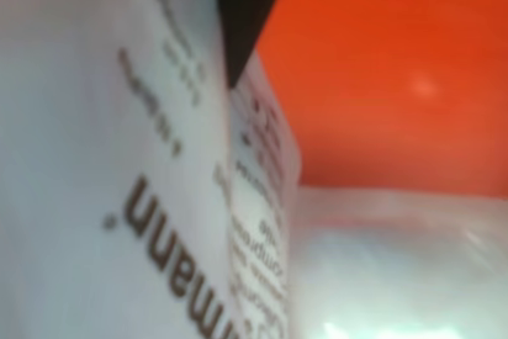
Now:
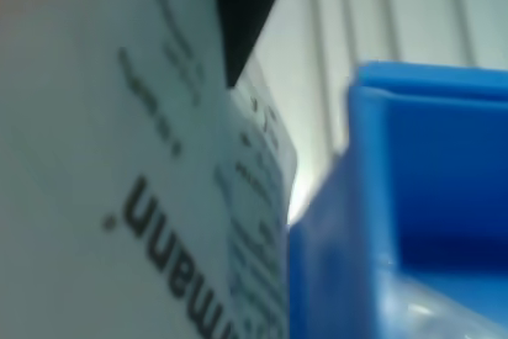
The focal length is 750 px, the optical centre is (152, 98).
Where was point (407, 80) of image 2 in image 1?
out of view
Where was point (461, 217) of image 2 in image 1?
out of view
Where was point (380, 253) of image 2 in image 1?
out of view
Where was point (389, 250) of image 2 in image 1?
out of view
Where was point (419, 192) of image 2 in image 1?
out of view
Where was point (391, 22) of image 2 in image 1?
out of view
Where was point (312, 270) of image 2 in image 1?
out of view
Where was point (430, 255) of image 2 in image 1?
out of view
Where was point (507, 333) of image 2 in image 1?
out of view
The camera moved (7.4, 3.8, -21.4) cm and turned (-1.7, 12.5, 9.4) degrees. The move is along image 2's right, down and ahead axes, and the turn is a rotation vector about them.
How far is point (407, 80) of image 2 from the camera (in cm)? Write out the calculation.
In image 1: out of view, so can't triangulate
Estimated depth: about 24.2 cm
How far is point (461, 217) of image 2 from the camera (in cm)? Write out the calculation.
In image 1: out of view, so can't triangulate
Estimated depth: about 32.5 cm
